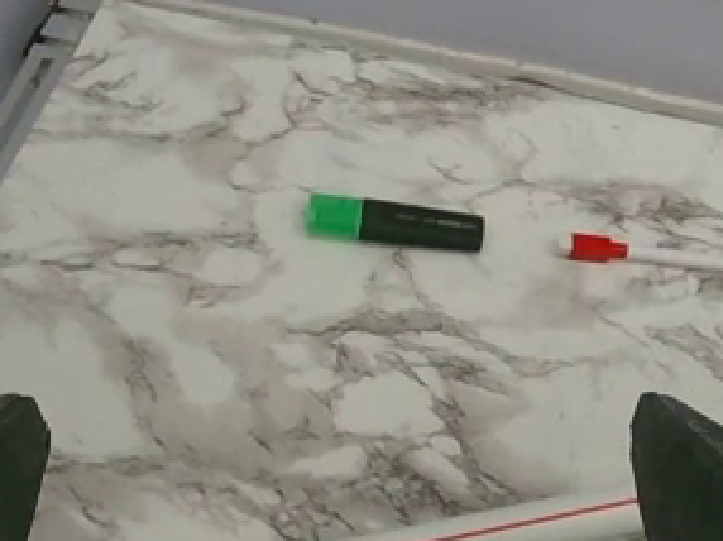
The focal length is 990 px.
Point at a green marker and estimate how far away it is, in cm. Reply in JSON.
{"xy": [360, 218], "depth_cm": 58.4}
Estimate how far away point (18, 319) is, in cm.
55.6
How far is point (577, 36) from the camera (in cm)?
64.6
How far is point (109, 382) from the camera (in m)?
0.54
